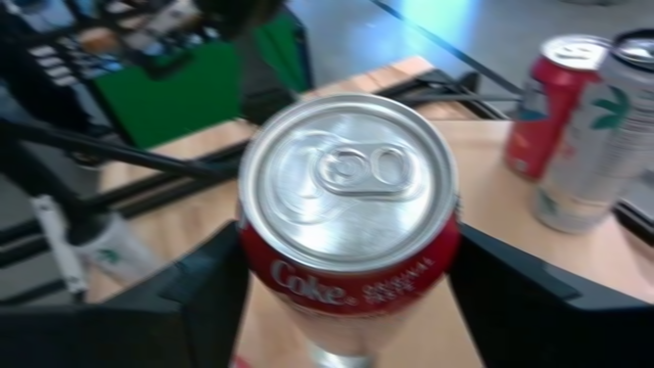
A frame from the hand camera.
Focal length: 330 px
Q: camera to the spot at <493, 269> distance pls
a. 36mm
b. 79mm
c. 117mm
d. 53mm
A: b
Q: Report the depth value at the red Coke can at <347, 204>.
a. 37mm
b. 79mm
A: b
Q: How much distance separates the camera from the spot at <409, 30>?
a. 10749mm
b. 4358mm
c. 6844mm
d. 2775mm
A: d
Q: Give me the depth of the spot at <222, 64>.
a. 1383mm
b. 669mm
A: a
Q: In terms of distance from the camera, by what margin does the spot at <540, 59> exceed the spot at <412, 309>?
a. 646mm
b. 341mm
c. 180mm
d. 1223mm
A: c
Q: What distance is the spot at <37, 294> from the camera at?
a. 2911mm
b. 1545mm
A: b
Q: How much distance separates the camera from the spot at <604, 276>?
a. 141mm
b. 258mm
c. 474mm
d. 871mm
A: b
